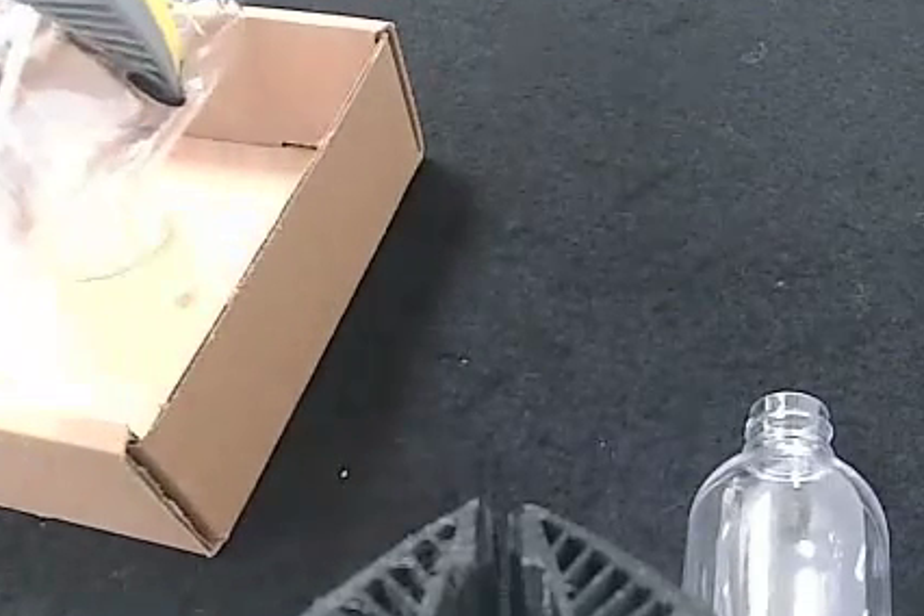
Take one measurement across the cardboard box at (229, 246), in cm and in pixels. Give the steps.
Actual size ≈ 16.0 cm
Edges: (50, 518), (378, 22)
Size in the image = √((378 − 50)² + (518 − 22)²) = 595 px
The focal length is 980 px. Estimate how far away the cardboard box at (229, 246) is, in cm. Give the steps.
Depth = focal length × actual size / size in the image = 980 × 16.0 / 595 = 26.4 cm
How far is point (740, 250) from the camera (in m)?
0.289
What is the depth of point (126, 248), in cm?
30.7
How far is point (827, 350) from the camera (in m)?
0.265
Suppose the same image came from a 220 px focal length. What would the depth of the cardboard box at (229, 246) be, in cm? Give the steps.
Depth = focal length × actual size / size in the image = 220 × 16.0 / 595 = 5.9 cm
